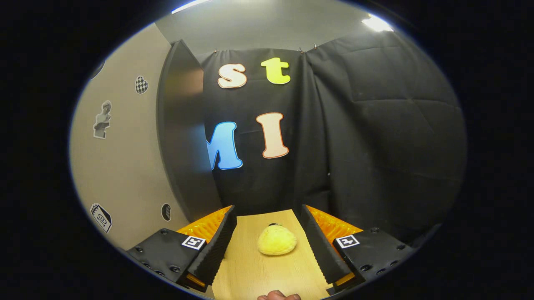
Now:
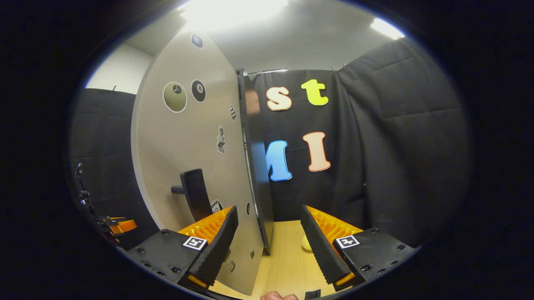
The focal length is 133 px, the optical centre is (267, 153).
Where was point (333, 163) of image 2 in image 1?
[292, 149]
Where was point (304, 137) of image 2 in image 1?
[258, 119]
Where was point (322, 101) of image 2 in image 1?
[283, 80]
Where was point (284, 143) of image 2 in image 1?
[233, 125]
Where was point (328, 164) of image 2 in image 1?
[285, 150]
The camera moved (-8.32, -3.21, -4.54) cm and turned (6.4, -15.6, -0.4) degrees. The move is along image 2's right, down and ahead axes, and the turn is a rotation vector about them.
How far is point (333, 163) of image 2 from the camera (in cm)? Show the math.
Same point in image 1: (292, 149)
Lens distortion: too large to triangulate
Estimated depth ≈ 87.3 cm
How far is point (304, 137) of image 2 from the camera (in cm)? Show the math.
Same point in image 1: (258, 119)
Lens distortion: too large to triangulate
Estimated depth ≈ 91.5 cm
